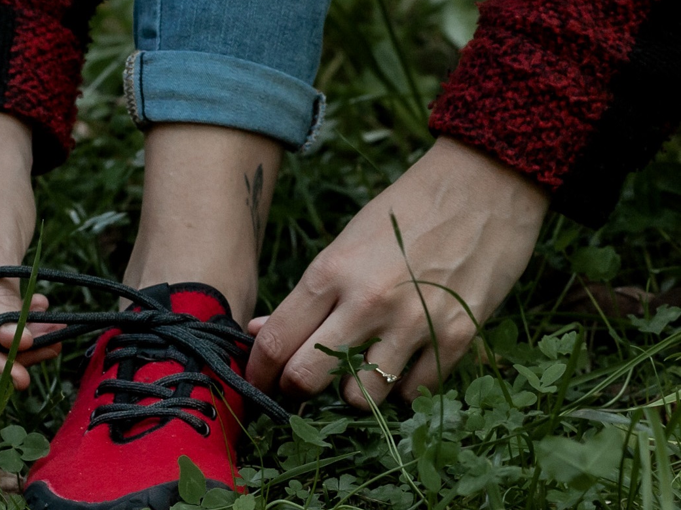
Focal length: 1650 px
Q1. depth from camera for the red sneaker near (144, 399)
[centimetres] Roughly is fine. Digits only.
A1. 82

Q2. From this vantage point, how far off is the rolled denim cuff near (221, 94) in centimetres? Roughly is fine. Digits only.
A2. 83

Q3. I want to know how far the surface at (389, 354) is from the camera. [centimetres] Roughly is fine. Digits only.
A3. 81

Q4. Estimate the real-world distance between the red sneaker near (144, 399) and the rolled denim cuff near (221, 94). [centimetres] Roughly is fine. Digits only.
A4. 16

